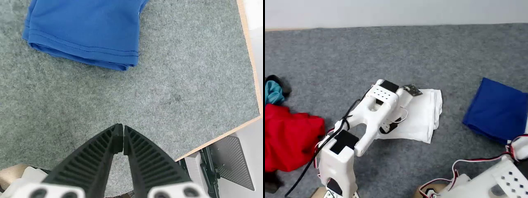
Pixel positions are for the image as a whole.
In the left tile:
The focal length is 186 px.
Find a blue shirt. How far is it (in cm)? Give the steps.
Position in the image: (86, 28)
Endpoints: (27, 16), (138, 36)
Size in pixels = √((138 - 27)² + (36 - 16)²) = 113 px
Real size ≈ 14.1 cm
Depth = focal length × real size / size in pixels = 186 × 14.1 / 113 = 23.2 cm
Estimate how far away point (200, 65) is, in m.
0.341
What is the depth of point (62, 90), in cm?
25.8
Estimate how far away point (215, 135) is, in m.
0.358
